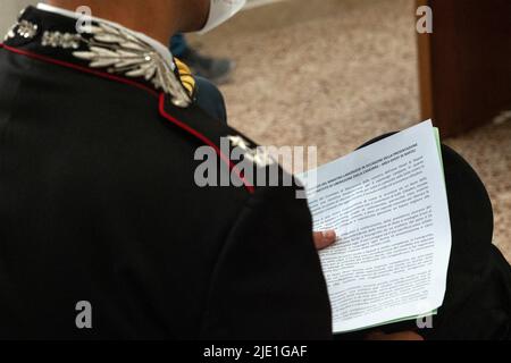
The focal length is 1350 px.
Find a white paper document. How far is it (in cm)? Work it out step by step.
Pixel: (383, 228)
Edge pixels: (376, 323), (394, 135)
Size in the image = √((394 − 376)² + (323 − 135)²) = 189 px
True size ≈ 27.0 cm
Distance from the camera = focal length × true size / size in the image = 1350 × 27.0 / 189 = 192.9 cm
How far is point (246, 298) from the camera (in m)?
1.529
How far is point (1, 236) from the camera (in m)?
1.561
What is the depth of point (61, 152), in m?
1.531
